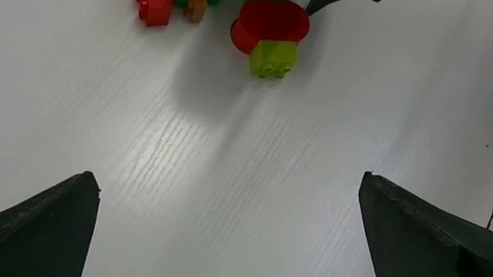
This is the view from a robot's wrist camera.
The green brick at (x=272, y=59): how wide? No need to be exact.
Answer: Around 0.04 m
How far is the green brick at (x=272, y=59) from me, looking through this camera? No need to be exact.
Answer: Around 0.38 m
